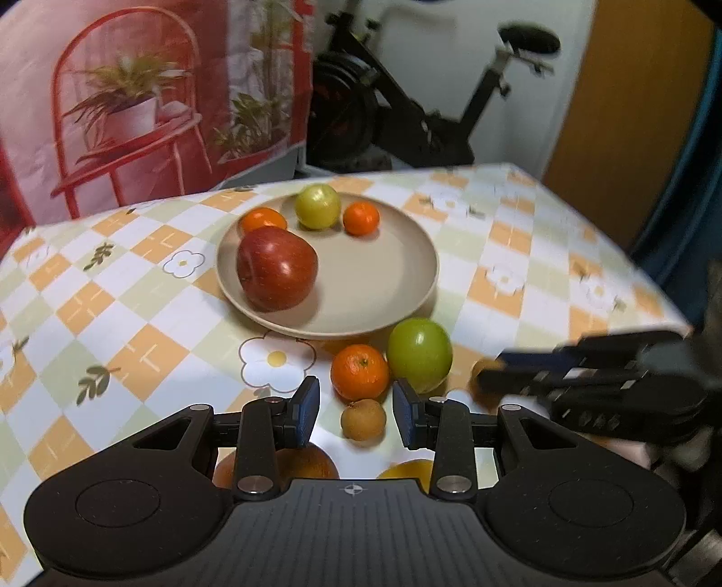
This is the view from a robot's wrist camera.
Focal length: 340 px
* **the point at (628,163) depth (from camera):** 57.4 centimetres.
* **the point at (281,47) depth (from camera):** 85.0 centimetres.
* **the point at (157,197) depth (from camera):** 76.4 centimetres.
* **the point at (515,181) depth (from camera):** 51.2 centimetres.
* **the point at (580,282) depth (from camera):** 33.7 centimetres.
